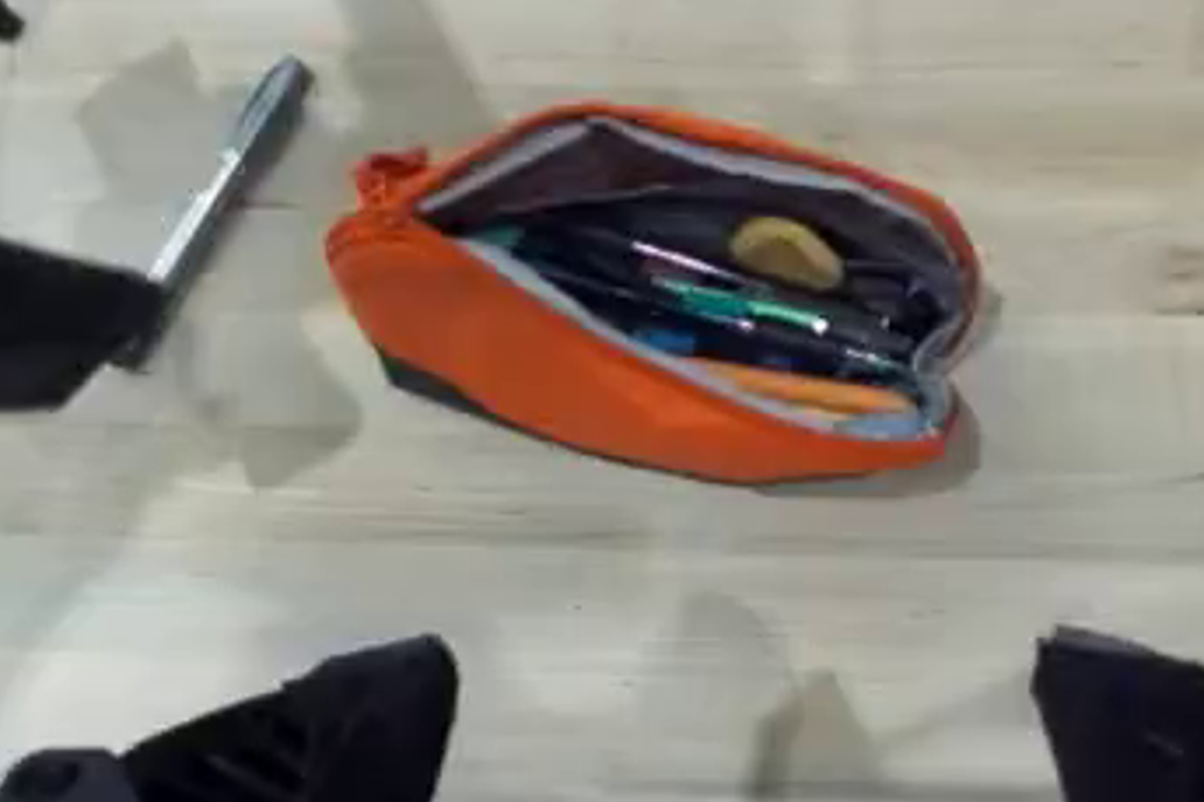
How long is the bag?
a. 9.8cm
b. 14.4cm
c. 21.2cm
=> c
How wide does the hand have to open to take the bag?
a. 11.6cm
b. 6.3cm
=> a
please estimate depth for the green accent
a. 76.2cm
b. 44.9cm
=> b
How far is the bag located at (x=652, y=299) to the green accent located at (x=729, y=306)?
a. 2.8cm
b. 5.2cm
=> a
